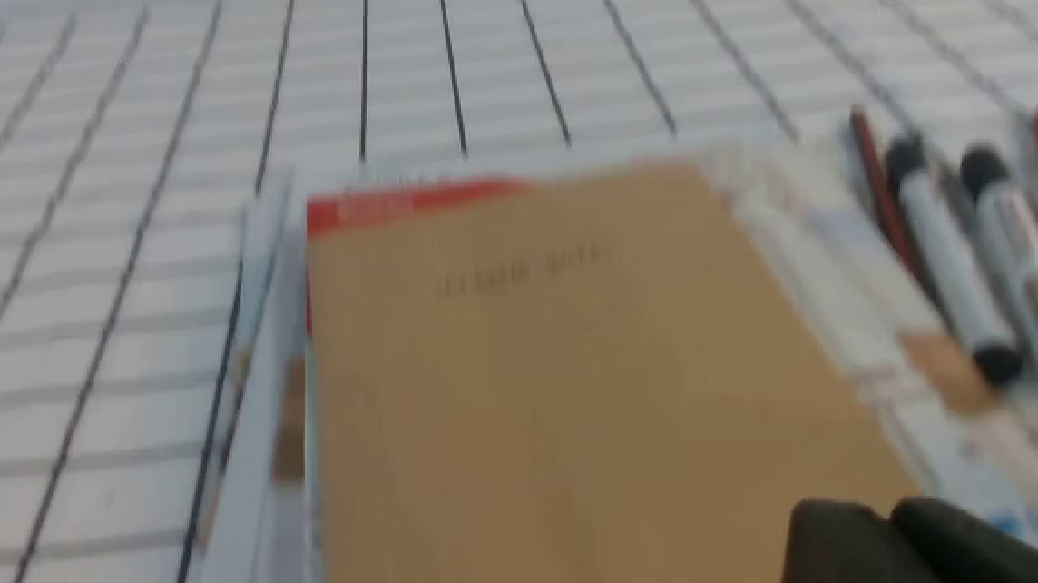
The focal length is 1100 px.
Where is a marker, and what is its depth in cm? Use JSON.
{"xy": [979, 326], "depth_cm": 33.8}
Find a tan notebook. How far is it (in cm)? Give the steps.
Location: (585, 409)
Edges: (322, 476), (831, 367)
Size in the image = sqrt((831 - 322)**2 + (476 - 367)**2) = 521 px
Actual size ~ 13.9 cm
Depth = focal length * actual size / size in the image = 1100 * 13.9 / 521 = 29.3 cm
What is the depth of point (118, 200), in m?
0.50
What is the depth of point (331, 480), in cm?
29.0
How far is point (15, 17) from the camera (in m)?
0.73
